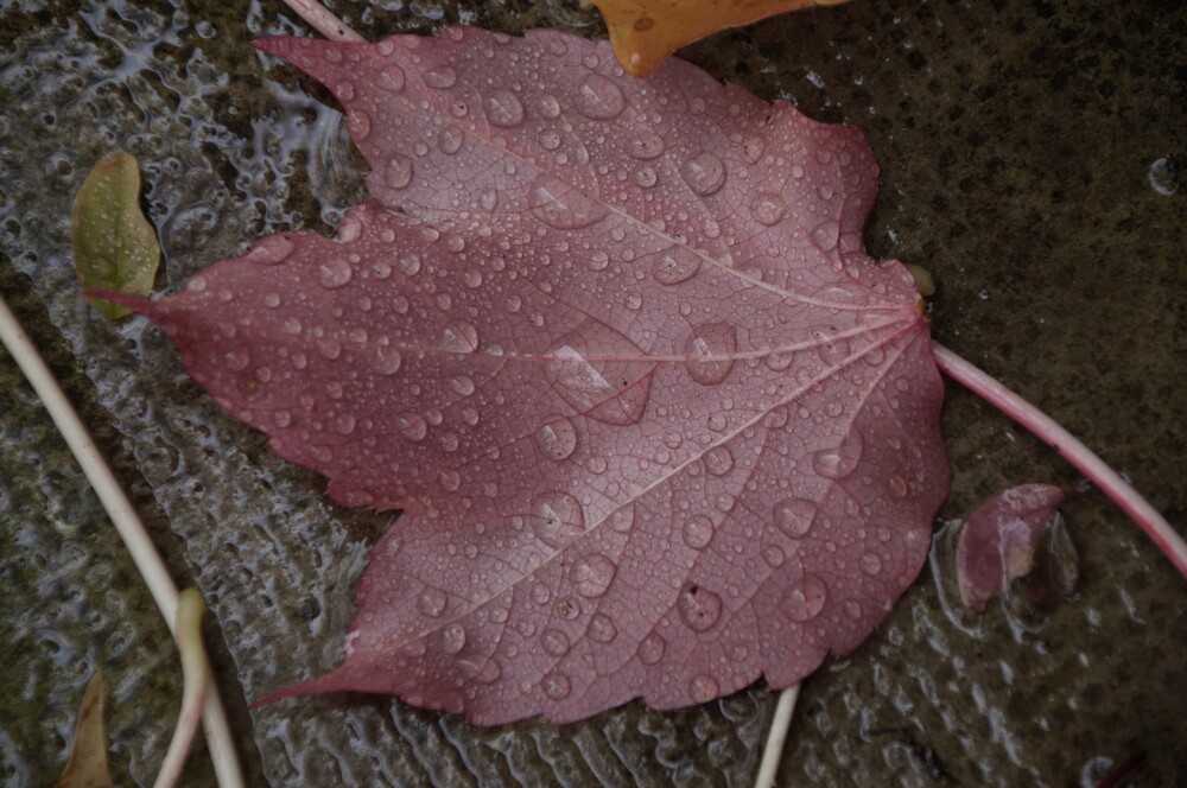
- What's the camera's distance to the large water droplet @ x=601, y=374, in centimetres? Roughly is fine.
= 15
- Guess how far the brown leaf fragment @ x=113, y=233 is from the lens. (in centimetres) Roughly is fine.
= 16
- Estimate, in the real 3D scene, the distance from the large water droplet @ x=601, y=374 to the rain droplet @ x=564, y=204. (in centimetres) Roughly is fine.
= 2
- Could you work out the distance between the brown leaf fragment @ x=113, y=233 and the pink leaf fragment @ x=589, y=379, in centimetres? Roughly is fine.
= 7
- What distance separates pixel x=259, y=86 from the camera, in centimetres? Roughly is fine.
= 17
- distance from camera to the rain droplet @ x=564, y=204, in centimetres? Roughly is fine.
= 15
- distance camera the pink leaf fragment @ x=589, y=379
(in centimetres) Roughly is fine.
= 15
